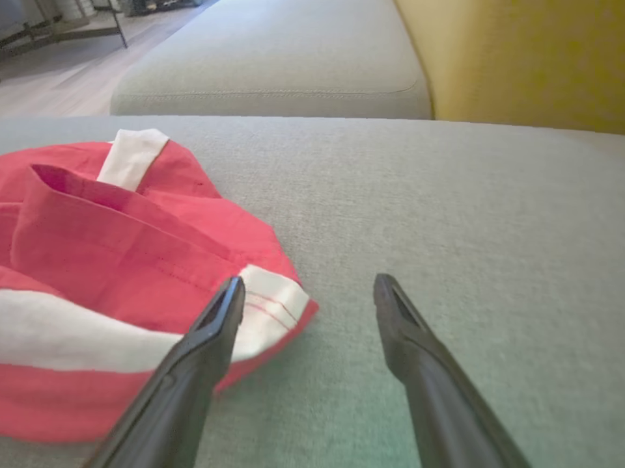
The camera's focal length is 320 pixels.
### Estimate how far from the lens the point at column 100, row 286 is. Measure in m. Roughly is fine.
0.14 metres

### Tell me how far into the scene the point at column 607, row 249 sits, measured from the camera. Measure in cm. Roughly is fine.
20 centimetres

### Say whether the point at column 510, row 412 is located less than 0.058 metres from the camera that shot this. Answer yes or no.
no

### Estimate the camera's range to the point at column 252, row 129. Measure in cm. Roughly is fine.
33 centimetres

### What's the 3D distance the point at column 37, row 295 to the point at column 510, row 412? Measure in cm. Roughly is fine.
20 centimetres

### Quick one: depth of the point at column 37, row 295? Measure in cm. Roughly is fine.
12 centimetres

